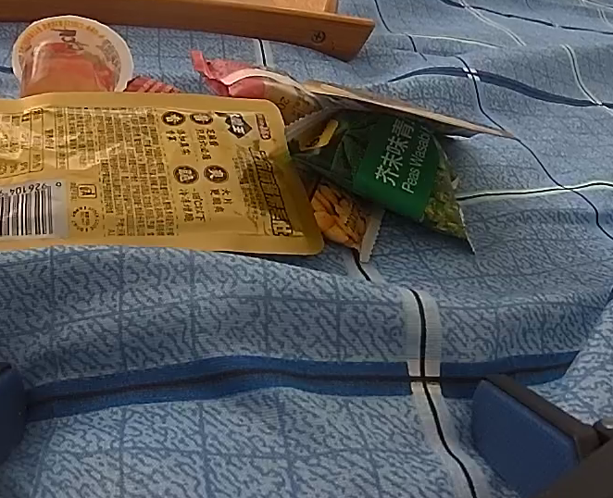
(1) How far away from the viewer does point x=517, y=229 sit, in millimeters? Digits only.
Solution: 236
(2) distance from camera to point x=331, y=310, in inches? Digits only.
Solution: 6.3
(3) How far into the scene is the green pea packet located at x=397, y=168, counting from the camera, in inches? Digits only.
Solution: 8.8
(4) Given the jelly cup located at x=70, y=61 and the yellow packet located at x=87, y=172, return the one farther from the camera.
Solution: jelly cup
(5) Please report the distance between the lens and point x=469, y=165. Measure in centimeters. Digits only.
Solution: 26.9
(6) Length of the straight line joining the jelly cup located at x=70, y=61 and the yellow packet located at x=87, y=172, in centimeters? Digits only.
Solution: 7.8
